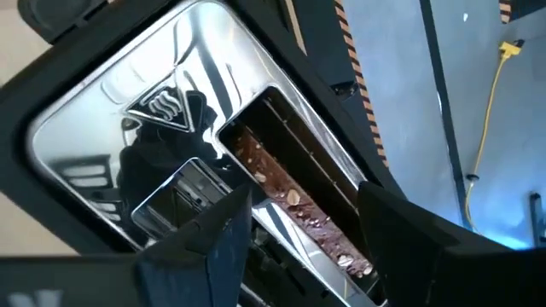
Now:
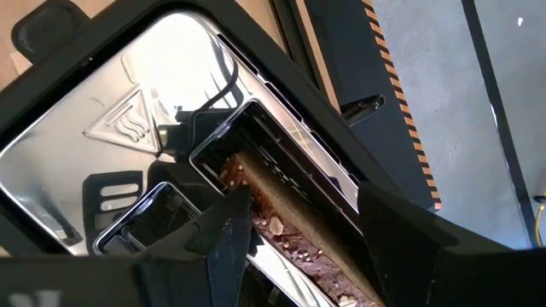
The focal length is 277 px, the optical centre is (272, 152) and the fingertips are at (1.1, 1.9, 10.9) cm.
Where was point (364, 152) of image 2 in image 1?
[360, 134]
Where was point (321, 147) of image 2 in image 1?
[325, 126]
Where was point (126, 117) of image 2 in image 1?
[161, 98]
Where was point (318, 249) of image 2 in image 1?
[326, 216]
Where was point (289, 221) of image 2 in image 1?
[302, 193]
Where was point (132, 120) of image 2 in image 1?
[166, 101]
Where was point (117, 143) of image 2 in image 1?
[152, 121]
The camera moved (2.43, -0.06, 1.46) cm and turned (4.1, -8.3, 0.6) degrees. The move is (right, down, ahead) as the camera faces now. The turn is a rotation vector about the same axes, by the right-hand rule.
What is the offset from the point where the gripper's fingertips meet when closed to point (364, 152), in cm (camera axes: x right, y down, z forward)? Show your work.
Match in image 1: (360, 134)
Lens distortion: small
Corrected for the turn = (360, 134) rotated by (-4.1, 8.3, -0.6) degrees = (406, 152)
Shift in x = 406 − 364 = 42 px
Pixels from centre = 406 − 272 = 134 px
Depth = (focal length × move right − pixels from centre × move ahead) / shift = (277 × 2.43 − 134 × 1.46) / 42 = (673.11 − 195.64) / 42 = 477.47 / 42 = 11.4 cm
Right of the camera = (x − centre x) × depth / focal length = (364 − 272) × 11.4 / 277 = 3.8 cm
Down from the camera = (y − centre y) × depth / focal length = (152 − 152) × 11.4 / 277 = 0.0 cm
Offset = (right, down, depth) − fingertips = (3.8, 0.0, 11.4) − (1.1, 1.9, 10.9) = (2.7, -1.9, 0.5) cm
Is that point where the fingertips would close? maybe
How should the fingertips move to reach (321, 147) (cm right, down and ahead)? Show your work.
Match in image 1: (325, 126)
Lens distortion: small
Corrected for the turn = (325, 126) rotated by (-4.1, 8.3, -0.6) degrees = (368, 145)
Shift in x = 368 − 321 = 47 px
Pixels from centre = 368 − 272 = 96 px
Depth = (focal length × move right − pixels from centre × move ahead) / shift = (277 × 2.43 − 96 × 1.46) / 47 = (673.11 − 140.16) / 47 = 532.95 / 47 = 11.3 cm
Right of the camera = (x − centre x) × depth / focal length = (321 − 272) × 11.3 / 277 = 2.0 cm
Down from the camera = (y − centre y) × depth / focal length = (147 − 152) × 11.3 / 277 = -0.2 cm
Offset = (right, down, depth) − fingertips = (2.0, -0.2, 11.3) − (1.1, 1.9, 10.9) = (0.9, -2.1, 0.4) cm
Is that point where the fingertips would close? maybe
